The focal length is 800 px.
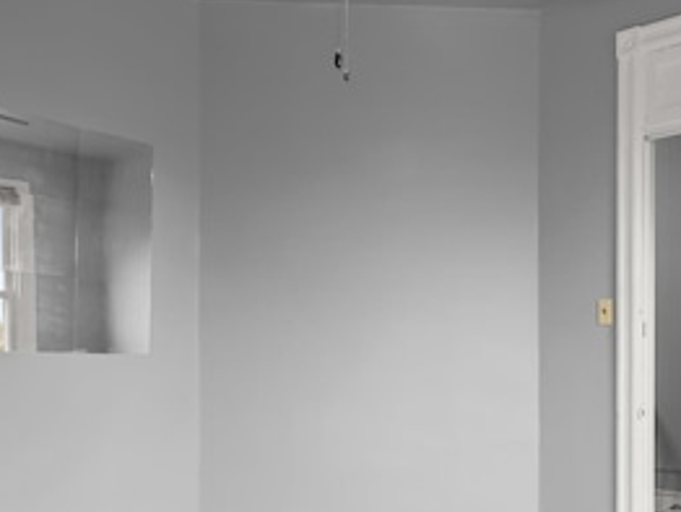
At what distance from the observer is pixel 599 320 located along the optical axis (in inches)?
143

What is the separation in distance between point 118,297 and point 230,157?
89 centimetres

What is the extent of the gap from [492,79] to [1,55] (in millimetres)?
2112

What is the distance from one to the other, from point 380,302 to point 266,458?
37.1 inches

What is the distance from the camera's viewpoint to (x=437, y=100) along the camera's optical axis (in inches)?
162

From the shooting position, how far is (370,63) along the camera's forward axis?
418 centimetres

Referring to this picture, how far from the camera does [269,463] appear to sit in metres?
3.97

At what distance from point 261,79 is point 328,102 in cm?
35

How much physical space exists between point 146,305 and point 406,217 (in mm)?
1280

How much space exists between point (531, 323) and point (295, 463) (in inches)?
53.2

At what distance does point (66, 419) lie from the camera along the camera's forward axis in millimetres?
3645

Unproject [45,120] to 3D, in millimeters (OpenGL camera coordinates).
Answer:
(-1172, 528, -3767)

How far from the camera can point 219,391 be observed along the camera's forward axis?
13.4 feet

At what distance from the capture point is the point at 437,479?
3.84 m

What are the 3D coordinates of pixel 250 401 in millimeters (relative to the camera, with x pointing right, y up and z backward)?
(-415, -728, -4044)

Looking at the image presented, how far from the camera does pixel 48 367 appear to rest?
11.9 feet

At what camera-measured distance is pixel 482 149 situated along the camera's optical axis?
13.3ft

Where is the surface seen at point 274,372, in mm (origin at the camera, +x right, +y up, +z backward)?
(-301, -588, -4040)
